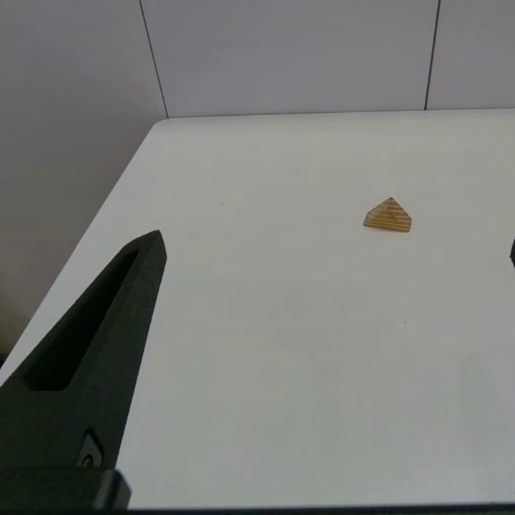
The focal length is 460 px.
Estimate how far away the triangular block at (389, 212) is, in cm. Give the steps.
Physical span ≈ 4.2 cm
Opposite edges: (370, 210), (410, 216)
Span in pixels = √((410 − 370)² + (216 − 210)²) = 40 px
Depth = focal length × physical span / span in pixels = 460 × 4.2 / 40 = 48.3 cm
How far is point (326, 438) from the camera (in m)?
0.31
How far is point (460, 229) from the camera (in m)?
0.48
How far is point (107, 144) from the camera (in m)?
0.75
